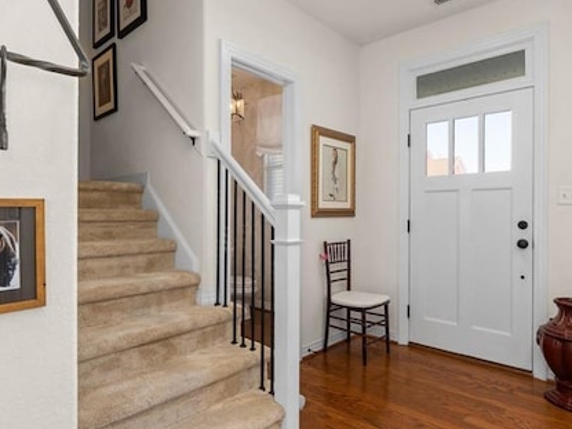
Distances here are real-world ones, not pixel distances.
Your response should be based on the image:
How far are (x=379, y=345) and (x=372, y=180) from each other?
149cm

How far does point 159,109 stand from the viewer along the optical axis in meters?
2.85

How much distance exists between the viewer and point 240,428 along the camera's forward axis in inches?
68.5

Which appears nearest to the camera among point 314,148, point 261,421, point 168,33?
point 261,421

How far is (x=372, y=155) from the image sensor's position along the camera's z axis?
12.0 feet

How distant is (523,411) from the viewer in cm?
230

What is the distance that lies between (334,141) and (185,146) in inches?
55.3

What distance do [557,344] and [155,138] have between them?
2976 millimetres

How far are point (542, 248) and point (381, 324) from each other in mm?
1339

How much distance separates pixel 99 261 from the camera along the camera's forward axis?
2243mm

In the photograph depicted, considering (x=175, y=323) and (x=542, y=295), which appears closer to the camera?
(x=175, y=323)

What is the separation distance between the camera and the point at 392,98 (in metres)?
3.54

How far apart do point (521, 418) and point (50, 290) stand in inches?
97.8

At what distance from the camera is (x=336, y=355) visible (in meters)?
3.23

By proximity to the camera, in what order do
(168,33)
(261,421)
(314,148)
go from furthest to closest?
(314,148)
(168,33)
(261,421)

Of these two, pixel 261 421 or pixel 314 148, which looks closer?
pixel 261 421

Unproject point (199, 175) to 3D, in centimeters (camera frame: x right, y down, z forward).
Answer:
(-55, -25, 250)

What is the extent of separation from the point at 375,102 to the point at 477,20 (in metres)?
1.02

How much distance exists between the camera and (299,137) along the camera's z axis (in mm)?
3147

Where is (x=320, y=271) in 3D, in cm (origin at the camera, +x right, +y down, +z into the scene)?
(30, 48, 338)

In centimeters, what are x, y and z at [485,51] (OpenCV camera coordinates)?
(156, -127, 302)

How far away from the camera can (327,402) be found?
2.43 meters

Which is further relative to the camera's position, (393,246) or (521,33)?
(393,246)
